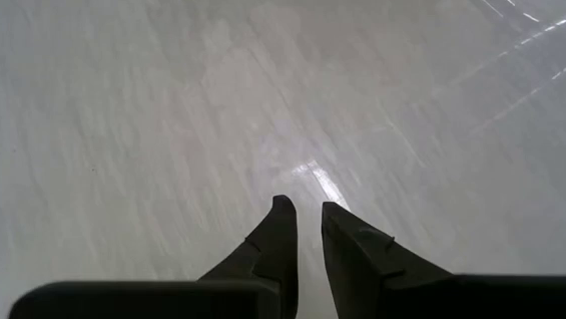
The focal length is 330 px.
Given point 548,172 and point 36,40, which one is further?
point 36,40

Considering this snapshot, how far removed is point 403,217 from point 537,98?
0.105m

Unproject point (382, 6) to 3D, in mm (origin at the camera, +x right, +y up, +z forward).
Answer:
(62, 96, 202)

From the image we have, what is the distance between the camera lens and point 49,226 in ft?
0.506

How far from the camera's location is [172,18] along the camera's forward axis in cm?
20.0

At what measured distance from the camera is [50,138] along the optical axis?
0.171 m

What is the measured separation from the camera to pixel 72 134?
17.1cm

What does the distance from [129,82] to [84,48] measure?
0.041m

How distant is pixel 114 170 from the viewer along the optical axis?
0.539ft

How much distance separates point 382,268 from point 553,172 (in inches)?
6.11

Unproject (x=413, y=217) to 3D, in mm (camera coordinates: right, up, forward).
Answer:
(62, -28, 156)

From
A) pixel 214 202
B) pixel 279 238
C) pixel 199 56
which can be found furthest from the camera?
pixel 199 56

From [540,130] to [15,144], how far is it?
28.0 centimetres

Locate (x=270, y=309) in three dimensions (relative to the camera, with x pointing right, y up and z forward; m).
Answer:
(-0.002, -0.021, 0.044)

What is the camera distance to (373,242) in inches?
2.93

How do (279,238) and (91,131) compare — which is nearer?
(279,238)

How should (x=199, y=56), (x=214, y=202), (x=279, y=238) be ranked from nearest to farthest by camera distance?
(x=279, y=238)
(x=214, y=202)
(x=199, y=56)

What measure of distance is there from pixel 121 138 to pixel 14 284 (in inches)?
3.19

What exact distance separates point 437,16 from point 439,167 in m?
0.099

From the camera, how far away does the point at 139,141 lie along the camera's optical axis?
17.0cm

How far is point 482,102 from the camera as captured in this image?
177 millimetres

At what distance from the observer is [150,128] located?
0.567 feet

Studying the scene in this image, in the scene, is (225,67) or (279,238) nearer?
(279,238)
